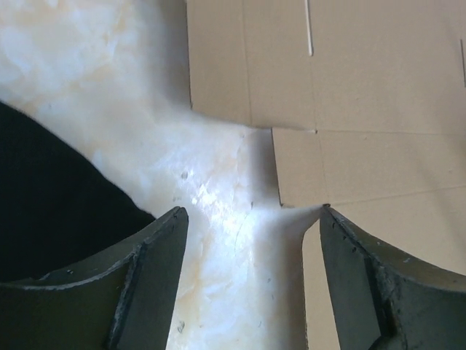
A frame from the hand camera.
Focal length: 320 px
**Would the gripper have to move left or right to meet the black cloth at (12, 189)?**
Left, I think.

